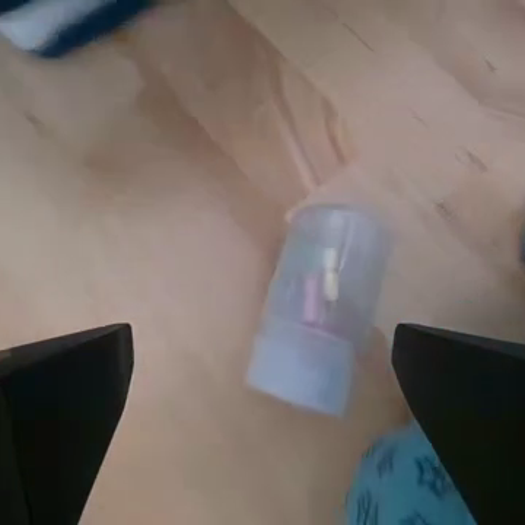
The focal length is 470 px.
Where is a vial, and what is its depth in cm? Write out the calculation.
Position in the image: (323, 308)
Endpoints: (292, 405), (348, 207)
Size in pixels = √((348 − 292)² + (405 − 207)²) = 206 px
Physical size ≈ 7.4 cm
Distance = focal length × physical size ÷ size in pixels = 470 × 7.4 ÷ 206 = 16.9 cm
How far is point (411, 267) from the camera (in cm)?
17.1
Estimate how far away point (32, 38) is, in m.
0.183
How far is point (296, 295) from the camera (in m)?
0.165
